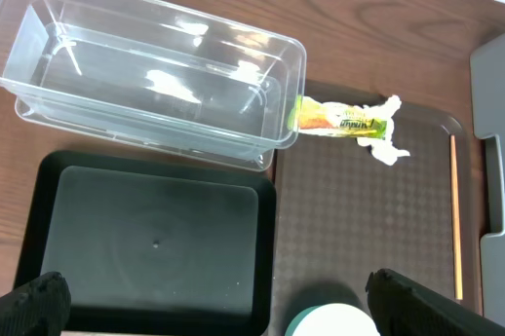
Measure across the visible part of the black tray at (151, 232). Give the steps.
True size ≈ 28.7 cm
Edge pixels: (26, 235), (271, 266)
Size in the image = sqrt((271 - 26)^2 + (266 - 235)^2) = 247 px
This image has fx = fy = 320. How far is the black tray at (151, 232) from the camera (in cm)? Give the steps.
Distance = focal length * true size / size in the image = 320 * 28.7 / 247 = 37.2 cm
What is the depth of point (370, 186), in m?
0.44
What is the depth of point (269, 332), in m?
0.38
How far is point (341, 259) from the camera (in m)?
0.41
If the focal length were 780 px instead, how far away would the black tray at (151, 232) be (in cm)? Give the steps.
Distance = focal length * true size / size in the image = 780 * 28.7 / 247 = 90.6 cm
